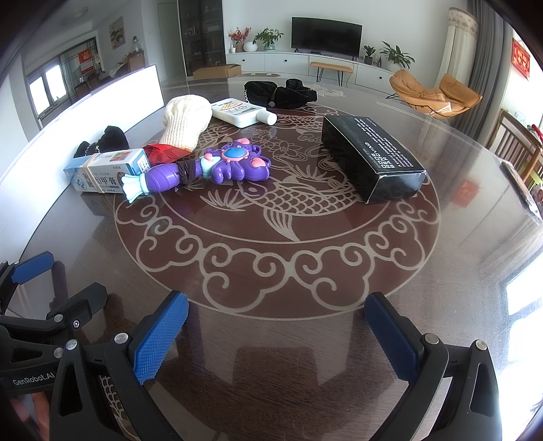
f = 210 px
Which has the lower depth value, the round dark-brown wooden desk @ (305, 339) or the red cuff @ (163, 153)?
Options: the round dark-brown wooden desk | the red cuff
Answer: the round dark-brown wooden desk
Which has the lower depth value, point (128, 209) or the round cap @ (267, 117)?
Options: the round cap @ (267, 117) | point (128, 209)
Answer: point (128, 209)
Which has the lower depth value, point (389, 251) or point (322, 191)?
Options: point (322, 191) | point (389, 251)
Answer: point (389, 251)
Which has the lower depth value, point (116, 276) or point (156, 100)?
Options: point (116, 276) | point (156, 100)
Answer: point (116, 276)
